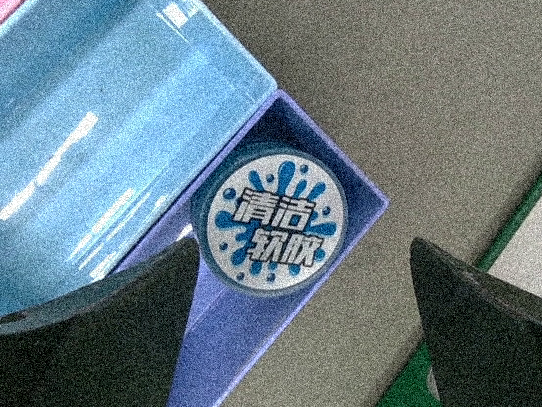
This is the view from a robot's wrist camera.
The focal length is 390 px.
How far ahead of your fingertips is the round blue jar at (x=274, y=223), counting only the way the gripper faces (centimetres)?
1.3 cm
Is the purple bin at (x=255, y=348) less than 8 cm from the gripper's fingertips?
yep
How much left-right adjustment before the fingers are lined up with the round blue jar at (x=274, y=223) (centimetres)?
1.2 cm to the left
